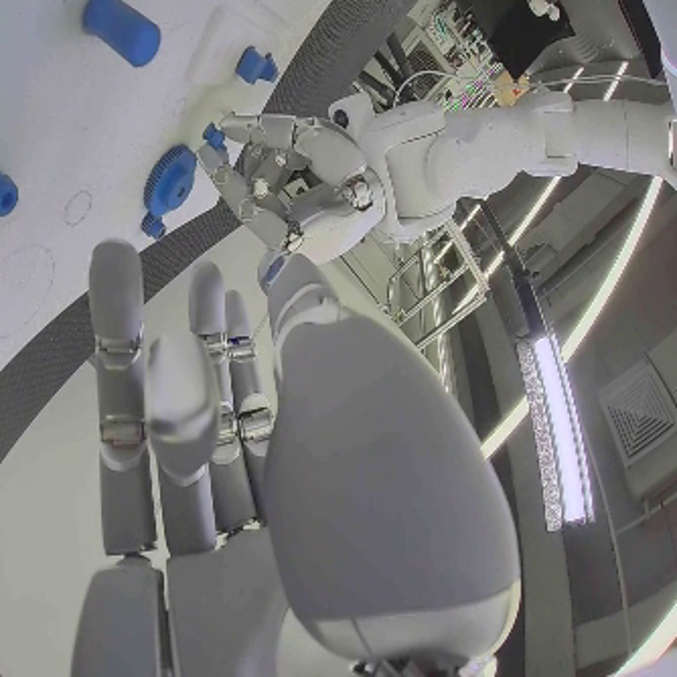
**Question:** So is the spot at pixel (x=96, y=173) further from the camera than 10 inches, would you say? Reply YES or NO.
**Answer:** NO

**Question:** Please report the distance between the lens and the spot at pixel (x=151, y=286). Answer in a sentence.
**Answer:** Measured from the camera, the spot at pixel (x=151, y=286) is 13 inches away.

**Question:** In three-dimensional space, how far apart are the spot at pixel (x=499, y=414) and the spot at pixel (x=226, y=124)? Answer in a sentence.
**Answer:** The real-world distance between the spot at pixel (x=499, y=414) and the spot at pixel (x=226, y=124) is approximately 111 inches.

